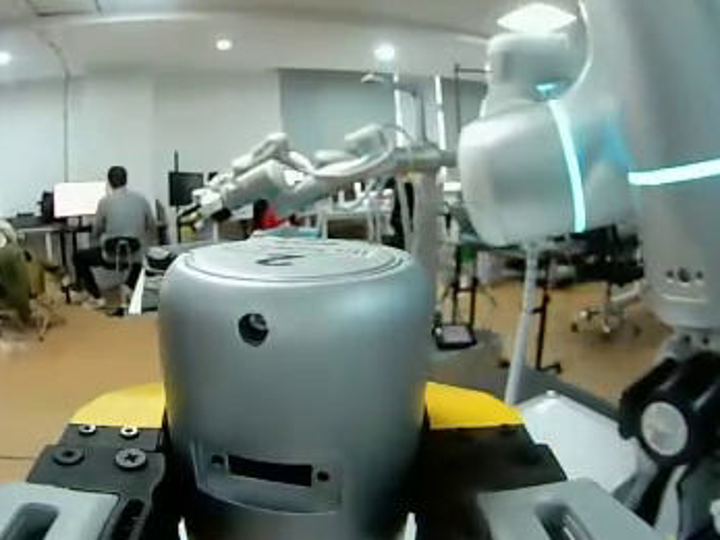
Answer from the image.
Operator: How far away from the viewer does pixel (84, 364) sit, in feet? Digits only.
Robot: 7.8
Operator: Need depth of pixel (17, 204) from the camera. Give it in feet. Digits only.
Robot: 11.7
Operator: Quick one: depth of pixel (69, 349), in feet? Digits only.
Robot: 8.4
